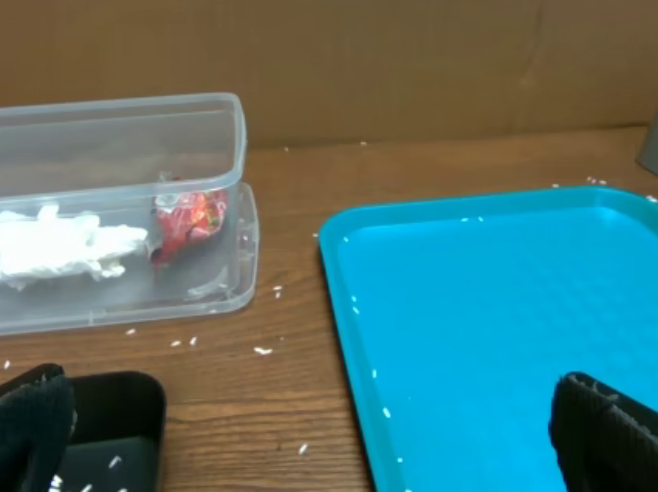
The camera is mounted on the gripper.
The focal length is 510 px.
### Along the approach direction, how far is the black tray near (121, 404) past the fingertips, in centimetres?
12.0 cm ahead.

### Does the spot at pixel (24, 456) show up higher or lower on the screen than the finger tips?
In the picture, the spot at pixel (24, 456) appears lower than the finger tips.

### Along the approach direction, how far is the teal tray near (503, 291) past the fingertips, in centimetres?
23.8 cm ahead.

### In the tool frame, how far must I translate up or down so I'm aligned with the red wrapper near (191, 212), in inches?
You'd move 2.7 in down.

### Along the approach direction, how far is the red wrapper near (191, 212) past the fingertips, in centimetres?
22.0 cm ahead.

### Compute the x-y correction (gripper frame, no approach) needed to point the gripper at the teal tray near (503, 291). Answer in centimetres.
It's 14.1 cm right and 14.2 cm down.

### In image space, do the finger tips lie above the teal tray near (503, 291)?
No.

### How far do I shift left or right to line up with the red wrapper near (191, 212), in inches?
3.1 in left, approximately.

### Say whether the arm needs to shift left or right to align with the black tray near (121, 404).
My answer: left.

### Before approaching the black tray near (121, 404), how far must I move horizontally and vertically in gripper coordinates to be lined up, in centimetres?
Move 10.0 cm left and 13.2 cm down.

